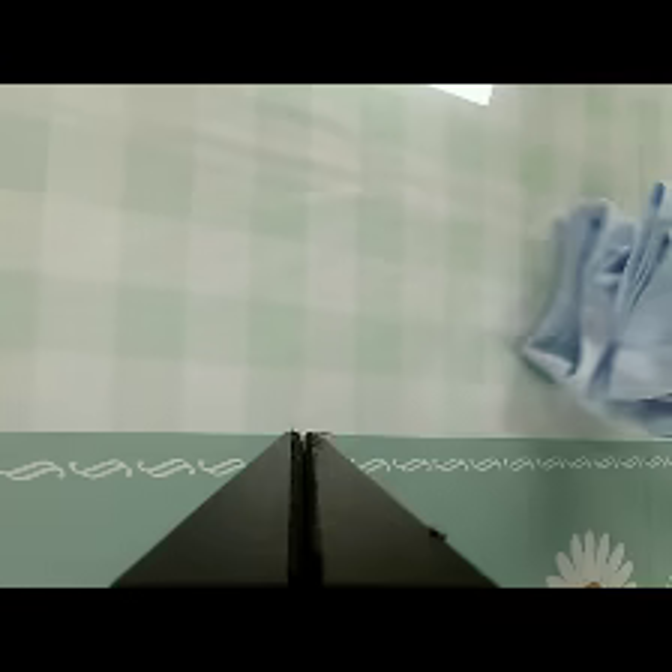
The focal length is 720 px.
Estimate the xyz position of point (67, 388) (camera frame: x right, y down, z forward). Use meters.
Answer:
(-0.122, 0.020, 0.358)

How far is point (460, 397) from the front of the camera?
50.4 centimetres

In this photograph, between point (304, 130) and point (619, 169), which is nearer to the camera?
point (304, 130)

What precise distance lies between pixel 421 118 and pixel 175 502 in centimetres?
30.9

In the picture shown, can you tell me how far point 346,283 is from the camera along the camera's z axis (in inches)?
18.01

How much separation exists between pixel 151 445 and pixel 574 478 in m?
0.348

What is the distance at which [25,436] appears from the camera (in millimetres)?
345

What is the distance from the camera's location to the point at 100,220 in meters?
0.374

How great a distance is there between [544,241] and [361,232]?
7.12 inches

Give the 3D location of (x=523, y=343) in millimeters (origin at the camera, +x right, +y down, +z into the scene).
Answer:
(159, -3, 544)

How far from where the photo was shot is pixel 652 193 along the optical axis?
63.2 cm

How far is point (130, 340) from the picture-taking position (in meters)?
0.377

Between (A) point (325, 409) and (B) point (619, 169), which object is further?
(B) point (619, 169)

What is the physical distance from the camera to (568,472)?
56.2cm

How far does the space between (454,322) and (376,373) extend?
7.9 centimetres

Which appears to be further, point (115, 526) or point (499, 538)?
point (499, 538)

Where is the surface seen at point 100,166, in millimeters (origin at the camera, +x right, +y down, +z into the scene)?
(-111, -95, 376)

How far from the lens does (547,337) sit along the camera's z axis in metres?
0.559

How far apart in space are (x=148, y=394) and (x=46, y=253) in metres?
0.088

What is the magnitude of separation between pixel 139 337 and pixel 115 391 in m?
0.031

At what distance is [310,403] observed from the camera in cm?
43.6
